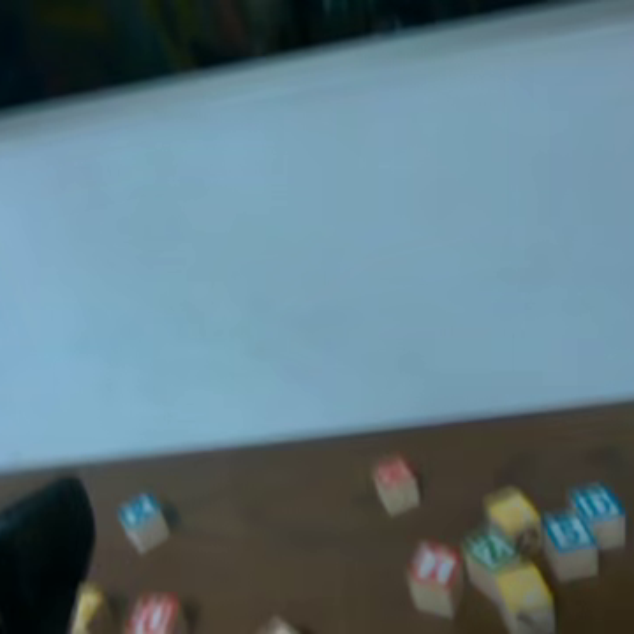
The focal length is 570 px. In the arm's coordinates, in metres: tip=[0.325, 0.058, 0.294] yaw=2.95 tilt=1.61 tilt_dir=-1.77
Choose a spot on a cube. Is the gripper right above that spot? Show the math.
Cube: at (435, 578)
Spot straight below the gripper: below the picture
Offset right in the picture ≈ -0.008 m
Offset up in the picture ≈ 0.231 m
Picture right, in the arm's axes = (cos(yaw), sin(yaw)) = (cos(2.95), sin(2.95)) = (-0.982, 0.190)
Picture up, in the arm's axes = (-sin(yaw), cos(yaw)) = (-0.190, -0.982)
Move = offset right * picture right + offset up * picture up = -0.008 * (-0.982, 0.190) + 0.231 * (-0.190, -0.982) = (-0.036, -0.228) m
New position = tip + move = (0.325, 0.058) + (-0.036, -0.228) = (0.289, -0.170) m
Distance to move = sqrt((-0.036)^2 + (-0.228)^2) = 0.231 m
Lined up (within 0.02 m)? 0.231 >= 0.02, so no
